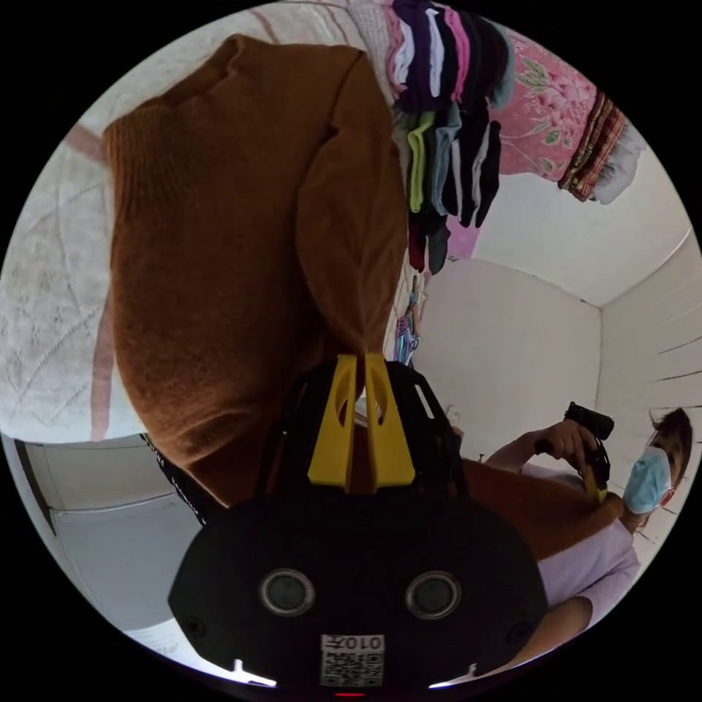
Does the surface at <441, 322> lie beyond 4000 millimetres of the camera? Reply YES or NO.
NO
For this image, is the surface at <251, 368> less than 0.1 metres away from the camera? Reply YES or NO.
NO
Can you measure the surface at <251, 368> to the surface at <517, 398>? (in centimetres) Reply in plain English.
The straight-line distance between the surface at <251, 368> and the surface at <517, 398> is 259.0 centimetres.
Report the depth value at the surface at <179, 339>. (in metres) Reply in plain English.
In this image, the depth of the surface at <179, 339> is roughly 0.114 metres.
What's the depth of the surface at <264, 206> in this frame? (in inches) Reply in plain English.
Seen from the camera, the surface at <264, 206> lies at a depth of 5.9 inches.
